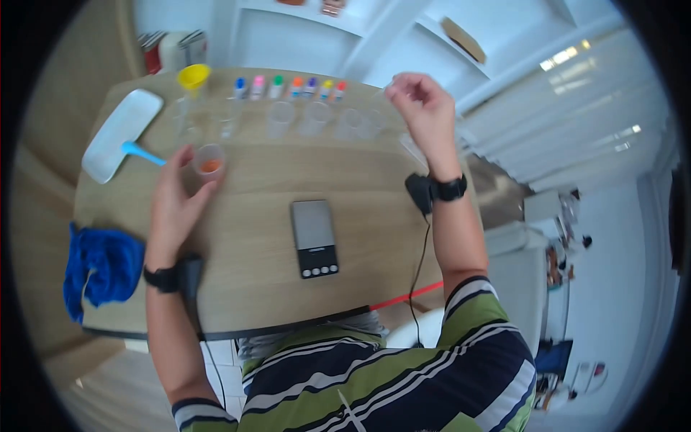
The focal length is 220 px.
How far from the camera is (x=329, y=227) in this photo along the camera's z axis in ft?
1.344

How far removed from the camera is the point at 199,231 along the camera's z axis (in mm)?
268

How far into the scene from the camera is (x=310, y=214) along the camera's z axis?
402mm

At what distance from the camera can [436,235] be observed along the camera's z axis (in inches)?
14.61

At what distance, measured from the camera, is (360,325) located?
0.481 m

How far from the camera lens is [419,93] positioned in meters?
0.291

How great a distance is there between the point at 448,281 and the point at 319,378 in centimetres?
29.3

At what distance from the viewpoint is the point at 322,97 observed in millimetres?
458

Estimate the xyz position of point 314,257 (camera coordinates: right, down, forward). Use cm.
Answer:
(-5.8, 6.8, 38.7)

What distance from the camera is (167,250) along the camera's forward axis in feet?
0.720

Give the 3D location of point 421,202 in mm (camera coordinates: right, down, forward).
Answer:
(117, -25, 335)

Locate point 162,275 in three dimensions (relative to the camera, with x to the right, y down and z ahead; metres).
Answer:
(-0.252, 0.077, 0.215)

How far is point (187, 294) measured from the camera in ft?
0.837

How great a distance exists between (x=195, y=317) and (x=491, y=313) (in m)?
0.462
